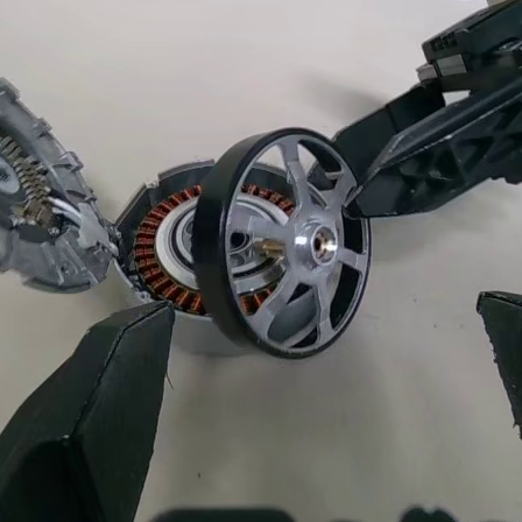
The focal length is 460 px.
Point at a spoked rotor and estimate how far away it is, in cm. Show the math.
Pixel: (319, 247)
Opposite edges: (255, 137), (307, 356)
Size in the image = √((307 − 255)² + (356 − 137)²) = 225 px
Real size ≈ 7.3 cm
Distance from the camera = focal length × real size ÷ size in the image = 460 × 7.3 ÷ 225 = 14.9 cm
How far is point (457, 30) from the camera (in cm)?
16.6
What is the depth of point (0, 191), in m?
0.127
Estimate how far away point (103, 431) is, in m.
0.066
